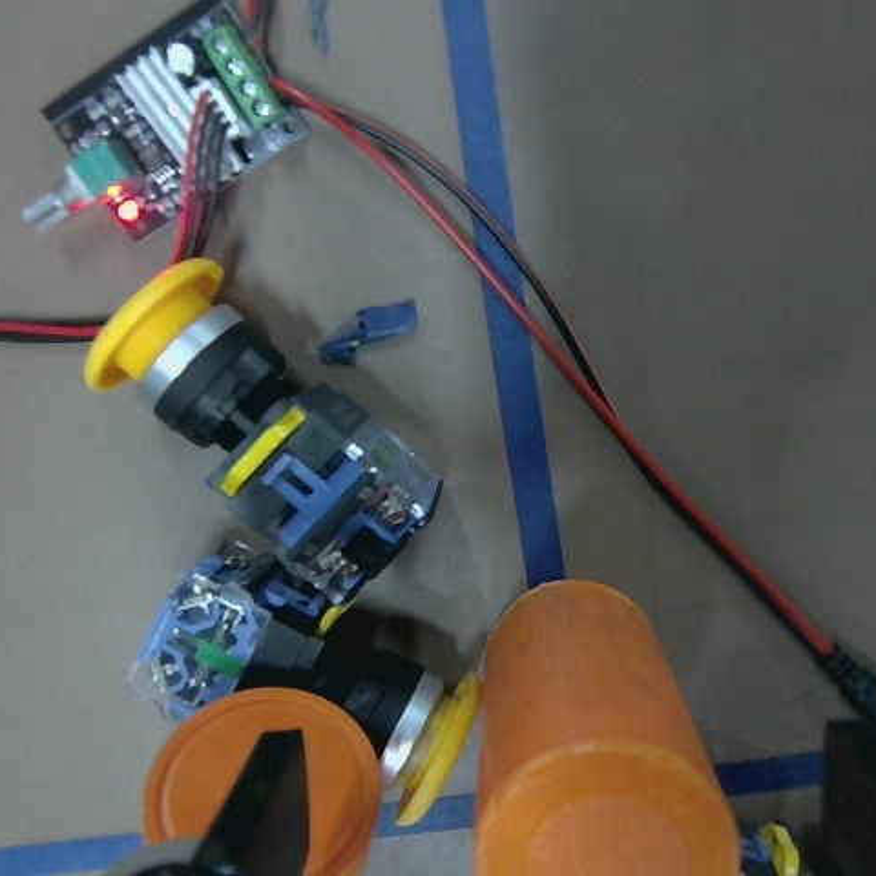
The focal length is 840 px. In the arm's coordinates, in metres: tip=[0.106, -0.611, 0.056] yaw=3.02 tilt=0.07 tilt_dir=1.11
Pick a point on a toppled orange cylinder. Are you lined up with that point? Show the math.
Toppled orange cylinder: pixel (599, 785)
Where the gripper would land: (557, 744)
Error right in the image ~ 0.007 m
Error up in the image ~ 0.004 m
Image right, in the arm's axes = (cos(yaw), sin(yaw)) = (cos(3.02), sin(3.02)) = (-0.993, 0.121)
Image up, in the arm's axes = (-sin(yaw), cos(yaw)) = (-0.121, -0.993)
Move = error right * image right + error up * image up = 0.007 * (-0.993, 0.121) + 0.004 * (-0.121, -0.993) = (-0.007, -0.003) m
Target = tip + move = (0.106, -0.611) + (-0.007, -0.003) = (0.099, -0.614) m
Length of the move = sqrt((-0.007)**2 + (-0.003)**2) = 0.008 m
Lined up (within 0.02 m)? 0.008 < 0.02, so yes
